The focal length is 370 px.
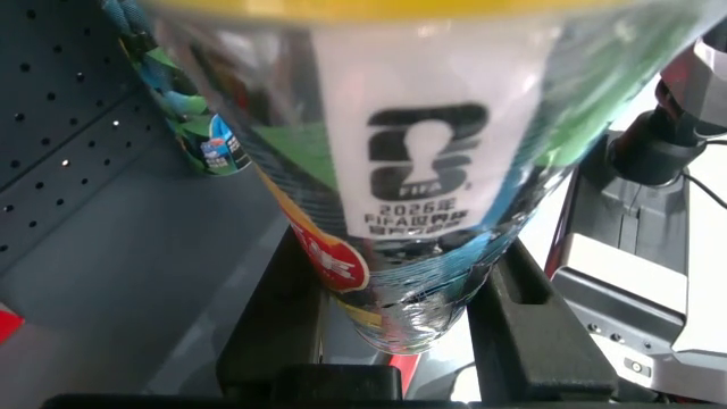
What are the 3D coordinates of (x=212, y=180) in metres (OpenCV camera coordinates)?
(-0.138, -0.027, 0.344)

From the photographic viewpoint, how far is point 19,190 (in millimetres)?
270

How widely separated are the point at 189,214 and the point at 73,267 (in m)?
0.092

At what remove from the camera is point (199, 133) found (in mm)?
302

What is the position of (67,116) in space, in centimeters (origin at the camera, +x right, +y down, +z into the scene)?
(-22.5, -7.1, 28.2)

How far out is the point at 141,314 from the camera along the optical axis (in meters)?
0.271

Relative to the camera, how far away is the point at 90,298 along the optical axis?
275 millimetres

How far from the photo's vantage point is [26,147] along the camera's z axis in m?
0.263

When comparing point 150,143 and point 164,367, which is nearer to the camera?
point 164,367

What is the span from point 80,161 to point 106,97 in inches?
2.26

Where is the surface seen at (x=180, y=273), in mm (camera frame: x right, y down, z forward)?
(-142, 50, 290)

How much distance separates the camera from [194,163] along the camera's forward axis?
0.339 meters

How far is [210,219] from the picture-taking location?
1.047 ft

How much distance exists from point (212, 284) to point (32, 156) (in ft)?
0.521

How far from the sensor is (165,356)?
0.255 metres

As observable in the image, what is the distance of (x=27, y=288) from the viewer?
0.278 metres

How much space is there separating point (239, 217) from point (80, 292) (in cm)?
12.7

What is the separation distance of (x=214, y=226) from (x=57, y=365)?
137mm

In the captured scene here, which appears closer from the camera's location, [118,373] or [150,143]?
[118,373]

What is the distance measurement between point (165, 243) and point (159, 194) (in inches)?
2.07
